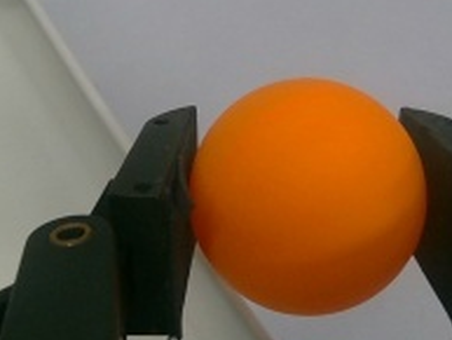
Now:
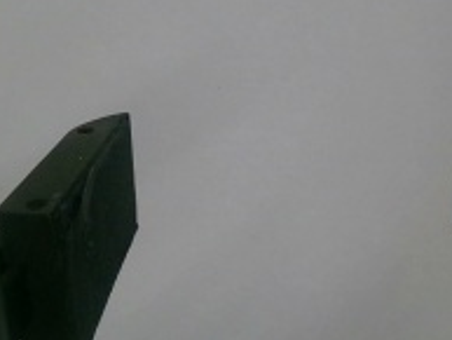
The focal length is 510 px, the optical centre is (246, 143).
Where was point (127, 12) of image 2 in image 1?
[330, 17]
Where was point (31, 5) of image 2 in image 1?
[253, 9]
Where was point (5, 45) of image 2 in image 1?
[234, 41]
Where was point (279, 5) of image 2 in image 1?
out of view
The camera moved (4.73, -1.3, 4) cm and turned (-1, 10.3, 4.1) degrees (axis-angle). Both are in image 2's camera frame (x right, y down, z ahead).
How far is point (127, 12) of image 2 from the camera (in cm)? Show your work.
Match in image 1: (330, 17)
Lens distortion: small
Corrected for the turn = (330, 17) rotated by (1, -10.3, -4.1) degrees = (228, 7)
Shift in x = 228 - 127 = 101 px
Pixels from centre = 228 - 246 = -18 px
Depth = (focal length * move right - pixels from centre * move ahead) / shift = (510 * 4.73 - (-18) * 4) / 101 = (2412.3 - (-72)) / 101 = 2484.3 / 101 = 24.6 cm
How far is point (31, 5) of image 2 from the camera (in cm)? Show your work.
Match in image 1: (253, 9)
Lens distortion: small
Corrected for the turn = (253, 9) rotated by (1, -10.3, -4.1) degrees = (150, 0)
Shift in x = 150 - 31 = 119 px
Pixels from centre = 150 - 246 = -96 px
Depth = (focal length * move right - pixels from centre * move ahead) / shift = (510 * 4.73 - (-96) * 4) / 119 = (2412.3 - (-384)) / 119 = 2796.3 / 119 = 23.5 cm
